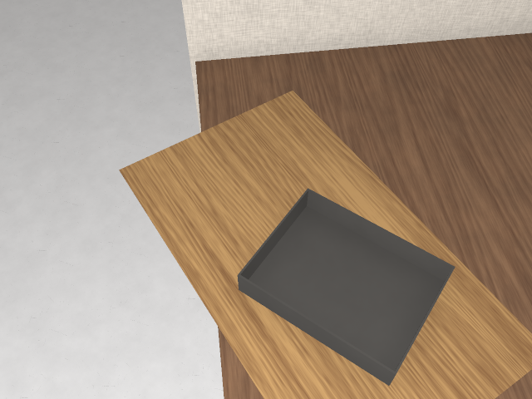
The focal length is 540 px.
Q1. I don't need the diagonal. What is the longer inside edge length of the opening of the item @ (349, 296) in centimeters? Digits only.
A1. 22.2

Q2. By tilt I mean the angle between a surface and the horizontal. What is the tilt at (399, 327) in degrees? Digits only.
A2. 0

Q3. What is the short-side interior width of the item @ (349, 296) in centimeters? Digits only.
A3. 16.7

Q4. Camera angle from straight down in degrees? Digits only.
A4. 36

